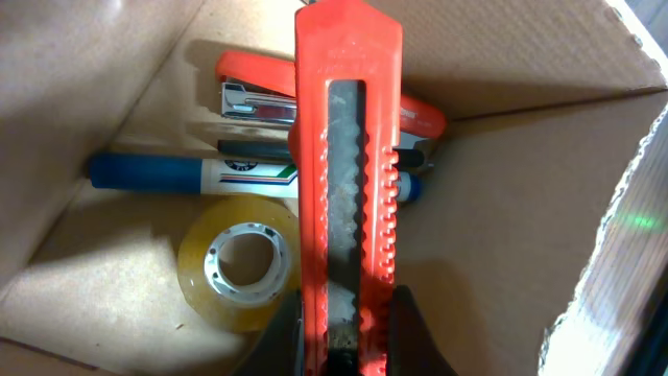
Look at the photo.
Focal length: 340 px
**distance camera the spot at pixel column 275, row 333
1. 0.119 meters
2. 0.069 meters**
2. 0.069 meters

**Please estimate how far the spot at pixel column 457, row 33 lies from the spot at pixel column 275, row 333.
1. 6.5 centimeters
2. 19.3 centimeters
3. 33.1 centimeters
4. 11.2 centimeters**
4. 11.2 centimeters

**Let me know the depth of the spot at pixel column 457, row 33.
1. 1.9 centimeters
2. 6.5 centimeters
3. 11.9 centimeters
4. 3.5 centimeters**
3. 11.9 centimeters

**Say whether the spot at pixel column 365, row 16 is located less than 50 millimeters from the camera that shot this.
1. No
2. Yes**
1. No

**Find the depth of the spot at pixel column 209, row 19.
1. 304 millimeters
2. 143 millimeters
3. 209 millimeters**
2. 143 millimeters

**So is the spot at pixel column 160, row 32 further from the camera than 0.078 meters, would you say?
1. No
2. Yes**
2. Yes

